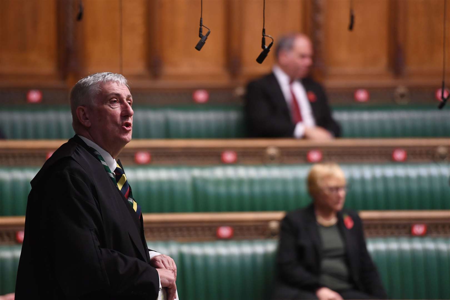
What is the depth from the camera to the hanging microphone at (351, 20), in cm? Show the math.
Opposite edges: (352, 9), (350, 31)
Physical size parallel to the image plane ≈ 10.8 cm
Size in the image = √((352 - 350)² + (31 - 9)²) = 22 px
Focal length ≈ 3970 px
Distance from the camera = focal length · physical size / size in the image = 3970 · 10.8 / 22 = 1948.9 cm
